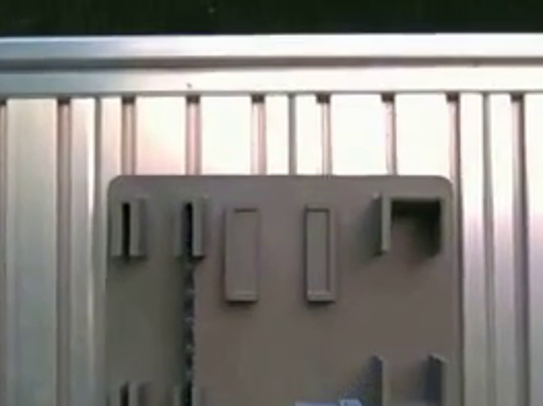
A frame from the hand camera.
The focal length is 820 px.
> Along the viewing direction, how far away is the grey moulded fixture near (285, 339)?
Looks like 0.480m.
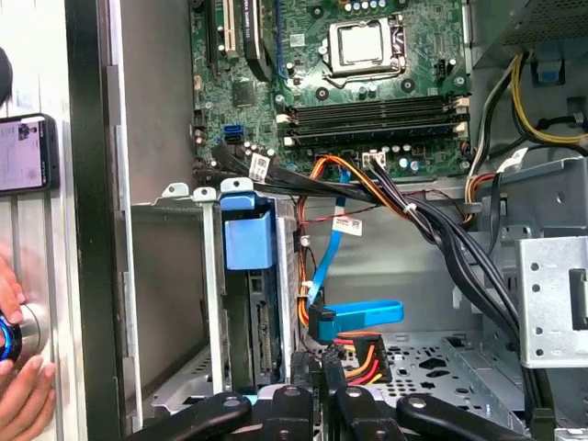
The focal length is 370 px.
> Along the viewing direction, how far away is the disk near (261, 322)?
Looks like 0.196m.
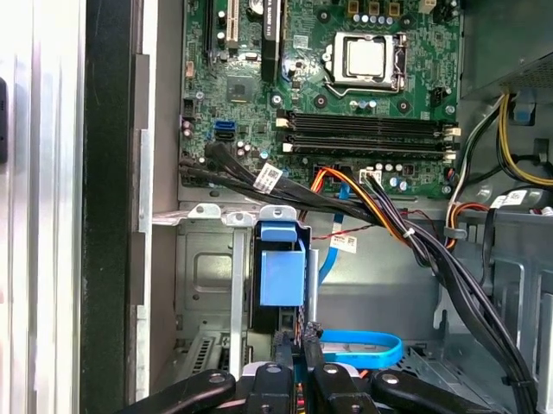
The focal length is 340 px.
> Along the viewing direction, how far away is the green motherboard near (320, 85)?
Looks like 0.298m.
